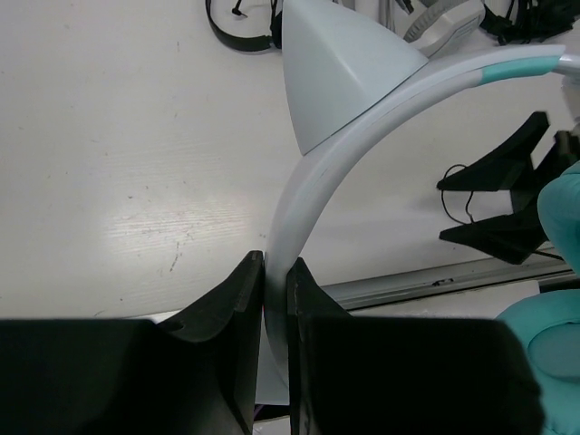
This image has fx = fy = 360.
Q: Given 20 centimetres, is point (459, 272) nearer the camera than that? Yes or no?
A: no
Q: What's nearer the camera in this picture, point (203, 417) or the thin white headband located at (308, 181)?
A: point (203, 417)
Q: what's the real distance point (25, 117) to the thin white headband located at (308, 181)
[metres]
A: 0.529 metres
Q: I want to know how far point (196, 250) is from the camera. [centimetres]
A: 49.3 centimetres
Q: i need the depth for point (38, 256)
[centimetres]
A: 46.6 centimetres
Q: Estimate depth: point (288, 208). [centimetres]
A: 12.2 centimetres
